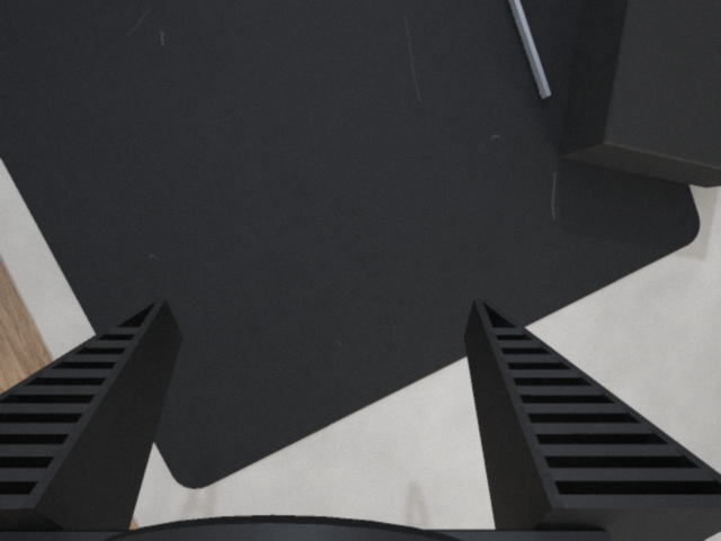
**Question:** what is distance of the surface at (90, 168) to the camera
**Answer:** ~15.7 centimetres.

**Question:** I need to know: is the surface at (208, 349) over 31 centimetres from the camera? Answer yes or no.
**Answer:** No.

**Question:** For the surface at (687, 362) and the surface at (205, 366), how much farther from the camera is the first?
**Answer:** ~3.9 centimetres.

